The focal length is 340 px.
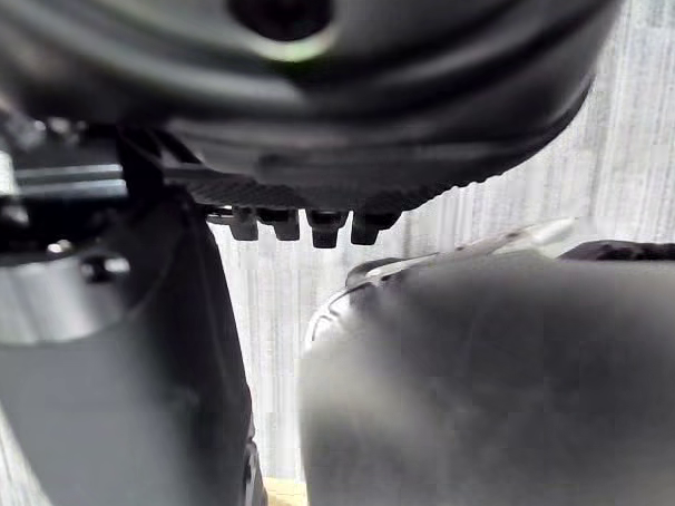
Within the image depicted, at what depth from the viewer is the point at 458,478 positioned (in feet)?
0.274

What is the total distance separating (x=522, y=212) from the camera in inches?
24.55

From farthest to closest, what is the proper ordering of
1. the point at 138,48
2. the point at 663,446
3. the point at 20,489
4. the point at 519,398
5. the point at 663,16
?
the point at 20,489, the point at 663,16, the point at 519,398, the point at 663,446, the point at 138,48

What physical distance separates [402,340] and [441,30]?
0.107 meters

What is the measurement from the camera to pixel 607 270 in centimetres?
10.5

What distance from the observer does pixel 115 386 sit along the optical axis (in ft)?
0.156

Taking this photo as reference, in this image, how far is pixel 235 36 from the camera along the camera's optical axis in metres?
0.043

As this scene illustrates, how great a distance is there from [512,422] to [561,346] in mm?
27

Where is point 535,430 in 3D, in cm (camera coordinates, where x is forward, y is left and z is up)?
(7.9, -4.7, -4.2)

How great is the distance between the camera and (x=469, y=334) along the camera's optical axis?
0.371 ft

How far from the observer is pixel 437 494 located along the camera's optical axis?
3.32 inches

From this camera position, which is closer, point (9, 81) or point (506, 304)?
point (9, 81)

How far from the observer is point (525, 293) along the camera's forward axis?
0.371 feet

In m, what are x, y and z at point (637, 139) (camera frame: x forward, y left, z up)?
(0.572, -0.513, 0.193)

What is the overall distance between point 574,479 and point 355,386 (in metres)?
0.070

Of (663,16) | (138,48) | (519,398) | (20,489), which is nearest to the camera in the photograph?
(138,48)

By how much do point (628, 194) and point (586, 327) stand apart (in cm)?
67.7

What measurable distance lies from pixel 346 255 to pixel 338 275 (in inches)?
1.82

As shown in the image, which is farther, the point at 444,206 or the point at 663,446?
the point at 444,206

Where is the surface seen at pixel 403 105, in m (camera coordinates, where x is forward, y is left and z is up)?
(0.050, -0.010, 0.022)

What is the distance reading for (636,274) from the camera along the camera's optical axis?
10.0cm

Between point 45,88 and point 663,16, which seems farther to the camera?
point 663,16
